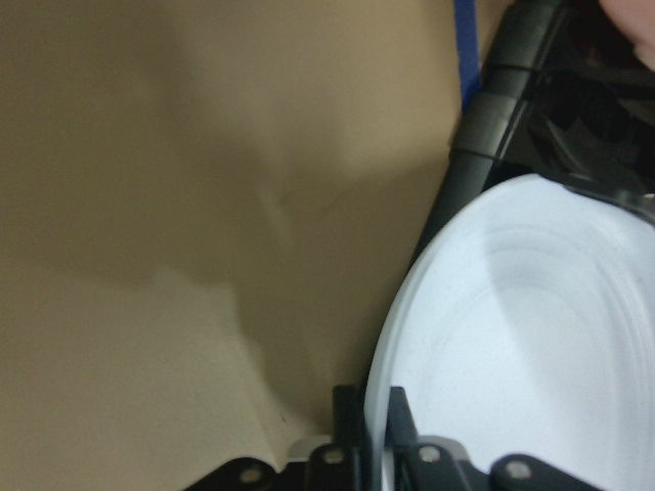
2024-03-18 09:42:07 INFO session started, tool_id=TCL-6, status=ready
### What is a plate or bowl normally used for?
It is normally used for holding or serving food.

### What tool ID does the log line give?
The log line gives the tool ID as TCL-6.

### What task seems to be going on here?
The gripper seems to be picking up or placing a round dish by its rim.

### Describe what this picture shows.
A close-up view shows black gripper fingers around the rim of a pale round dish, with a black object beside it and a tan surface marked by a strip of blue.

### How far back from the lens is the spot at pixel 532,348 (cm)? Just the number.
20.7

